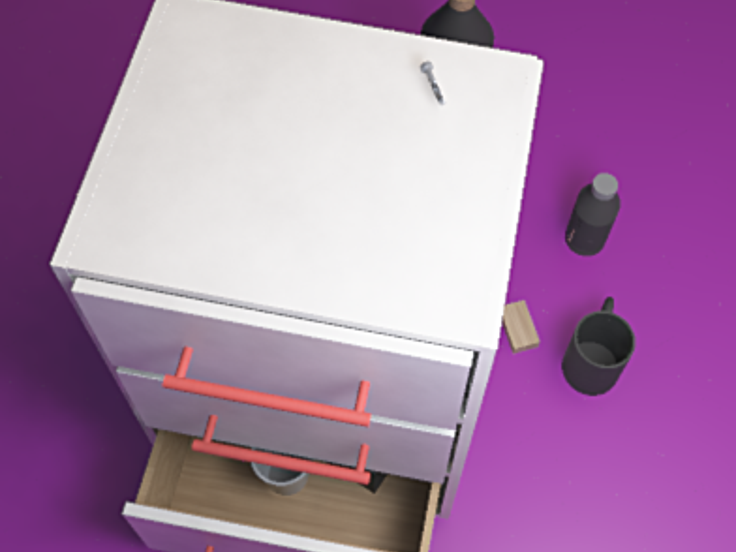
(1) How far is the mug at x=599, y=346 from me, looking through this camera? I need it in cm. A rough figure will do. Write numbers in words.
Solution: one hundred thirty-four centimetres
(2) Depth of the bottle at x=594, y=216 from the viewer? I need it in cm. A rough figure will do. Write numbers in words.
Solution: one hundred thirty-one centimetres
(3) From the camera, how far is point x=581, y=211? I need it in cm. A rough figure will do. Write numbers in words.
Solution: one hundred thirty-two centimetres
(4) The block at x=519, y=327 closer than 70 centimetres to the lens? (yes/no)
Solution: no
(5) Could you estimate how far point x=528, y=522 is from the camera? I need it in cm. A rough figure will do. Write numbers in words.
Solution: one hundred twenty-five centimetres
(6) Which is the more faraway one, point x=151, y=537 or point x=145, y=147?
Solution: point x=151, y=537
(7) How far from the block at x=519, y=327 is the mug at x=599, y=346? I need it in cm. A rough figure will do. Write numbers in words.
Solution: ten centimetres
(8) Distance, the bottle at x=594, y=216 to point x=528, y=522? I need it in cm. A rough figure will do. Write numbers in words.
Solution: thirty-seven centimetres
